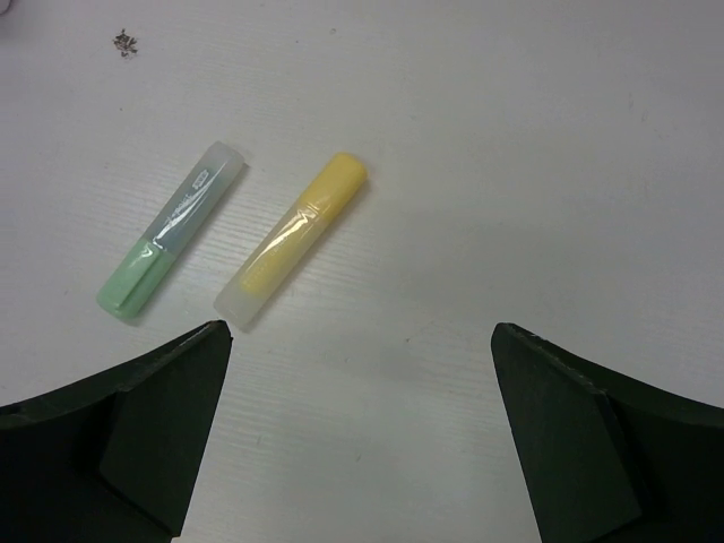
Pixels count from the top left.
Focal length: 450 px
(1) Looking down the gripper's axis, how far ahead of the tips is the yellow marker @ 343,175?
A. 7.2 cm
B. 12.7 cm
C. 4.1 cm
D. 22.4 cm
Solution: B
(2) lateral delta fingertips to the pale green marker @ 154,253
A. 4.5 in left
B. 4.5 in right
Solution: A
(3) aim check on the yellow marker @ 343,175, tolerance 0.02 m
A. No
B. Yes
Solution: A
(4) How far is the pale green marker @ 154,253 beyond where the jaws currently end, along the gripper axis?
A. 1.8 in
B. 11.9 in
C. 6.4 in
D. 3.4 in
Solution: D
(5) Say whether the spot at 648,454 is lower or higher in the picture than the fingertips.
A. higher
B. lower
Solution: B
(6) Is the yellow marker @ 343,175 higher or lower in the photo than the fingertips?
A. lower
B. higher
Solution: B
